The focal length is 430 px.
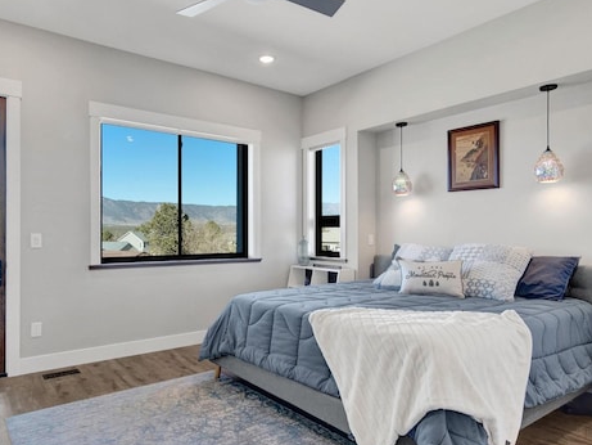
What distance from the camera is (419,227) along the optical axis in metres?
4.64

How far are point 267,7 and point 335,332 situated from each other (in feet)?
8.08

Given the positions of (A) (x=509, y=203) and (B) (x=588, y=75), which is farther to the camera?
(A) (x=509, y=203)

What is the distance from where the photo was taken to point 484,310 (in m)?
2.87

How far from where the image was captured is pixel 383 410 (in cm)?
208

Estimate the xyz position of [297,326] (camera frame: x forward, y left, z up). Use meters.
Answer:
(2.71, 0.00, -0.64)

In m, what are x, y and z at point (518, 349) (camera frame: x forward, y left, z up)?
(2.31, -1.12, -0.64)

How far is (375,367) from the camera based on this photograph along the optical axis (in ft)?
7.03

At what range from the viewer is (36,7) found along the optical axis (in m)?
3.14

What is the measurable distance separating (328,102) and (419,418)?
398 centimetres

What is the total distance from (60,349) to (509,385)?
11.2 ft

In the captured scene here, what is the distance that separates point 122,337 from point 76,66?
2551mm

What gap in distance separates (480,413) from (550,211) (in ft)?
7.62

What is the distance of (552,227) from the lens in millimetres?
3676

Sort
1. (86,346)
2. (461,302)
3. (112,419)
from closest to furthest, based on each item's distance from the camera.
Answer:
(112,419), (461,302), (86,346)

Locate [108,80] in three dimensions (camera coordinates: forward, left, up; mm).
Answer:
(3922, 1782, 1348)

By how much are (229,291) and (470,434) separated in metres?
3.22

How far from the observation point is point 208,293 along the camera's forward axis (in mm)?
4636

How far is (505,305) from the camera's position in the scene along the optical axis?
3.07 metres

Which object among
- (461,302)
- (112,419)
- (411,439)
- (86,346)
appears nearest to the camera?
(411,439)

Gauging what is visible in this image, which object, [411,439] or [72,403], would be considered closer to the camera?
[411,439]

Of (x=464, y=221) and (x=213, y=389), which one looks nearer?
(x=213, y=389)

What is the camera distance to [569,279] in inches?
132
